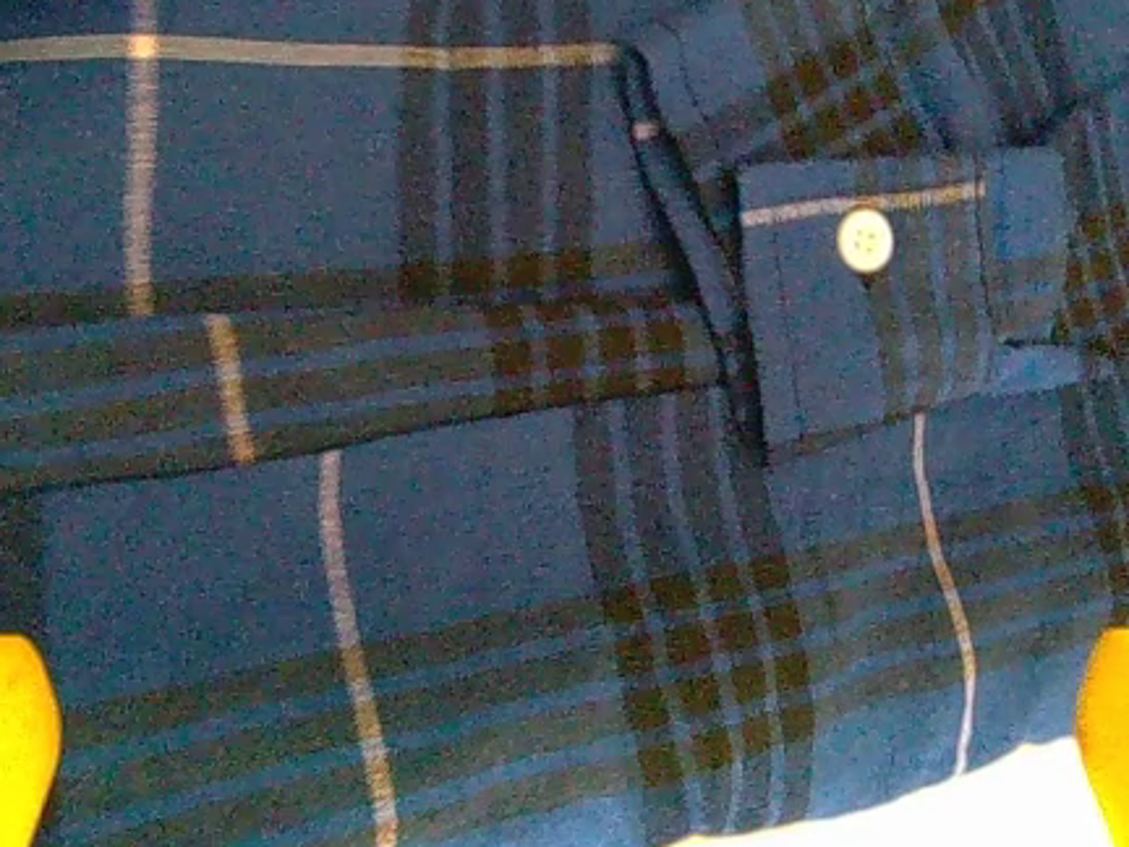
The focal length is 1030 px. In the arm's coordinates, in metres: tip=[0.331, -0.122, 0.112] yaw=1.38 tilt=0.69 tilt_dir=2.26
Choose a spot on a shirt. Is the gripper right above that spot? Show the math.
Shirt: at (301, 129)
Spot straight below the gripper: (326, 551)
Offset right in the picture ≈ -0.004 m
Offset up in the picture ≈ 0.069 m
Picture right, in the arm's axes = (cos(yaw), sin(yaw)) = (cos(1.38), sin(1.38)) = (0.190, 0.982)
Picture up, in the arm's axes = (-sin(yaw), cos(yaw)) = (-0.982, 0.190)
Move = offset right × picture right + offset up × picture up = -0.004 × (0.190, 0.982) + 0.069 × (-0.982, 0.190) = (-0.069, 0.009) m
Goal = tip + move = (0.331, -0.122) + (-0.069, 0.009) = (0.262, -0.113) m
Length of the move = √((-0.069)² + 0.009²) = 0.070 m
Lined up (within 0.02 m)? 0.070 ≥ 0.02, so no
